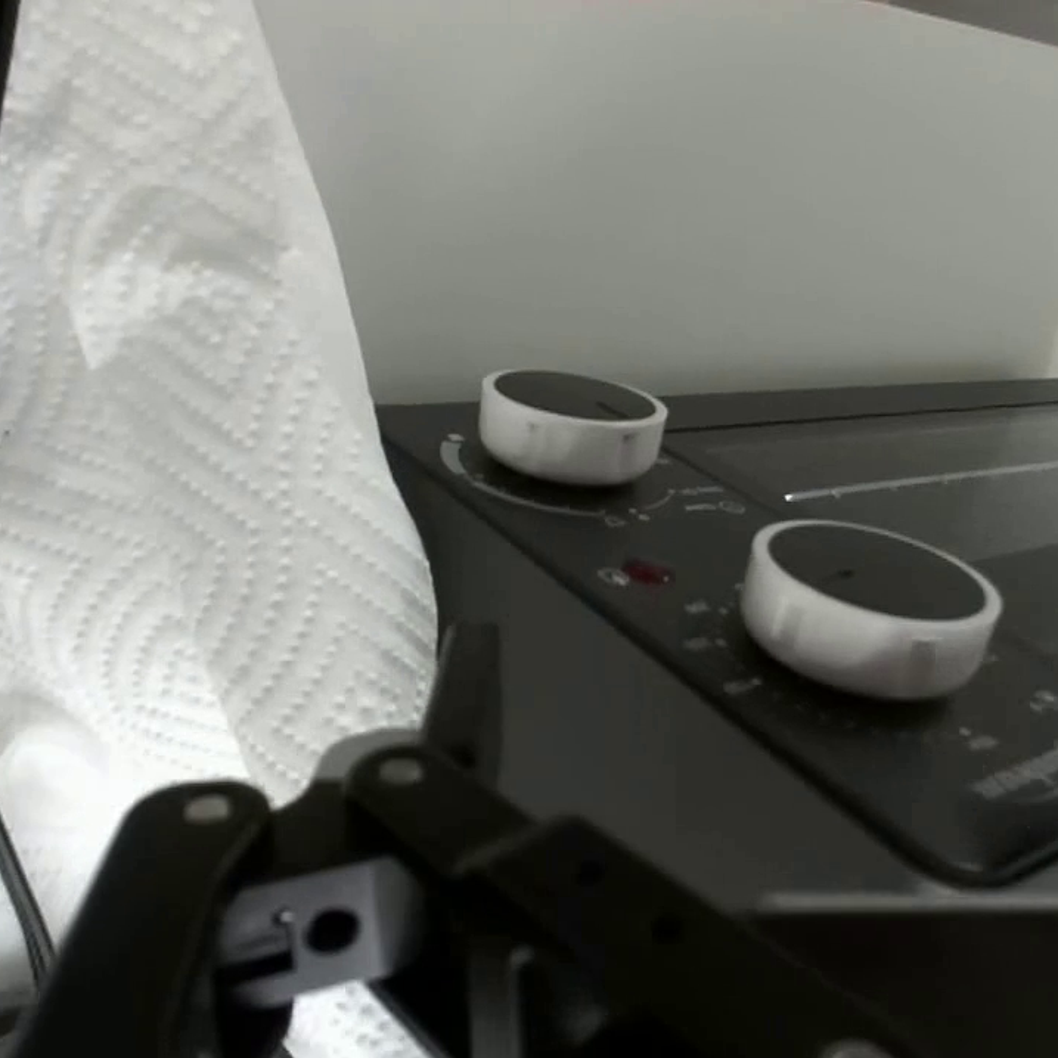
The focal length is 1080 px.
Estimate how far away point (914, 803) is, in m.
0.155
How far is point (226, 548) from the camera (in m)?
0.214
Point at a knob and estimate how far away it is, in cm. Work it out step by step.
Position in the image: (872, 614)
Edge pixels: (746, 576), (985, 645)
Span in pixels = sqrt((985 - 746)^2 + (645 - 576)^2) = 249 px
Physical span: about 4.0 cm
Distance from the camera = focal length * physical span / span in pixels = 1080 * 4.0 / 249 = 17.3 cm
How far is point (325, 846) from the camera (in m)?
0.112
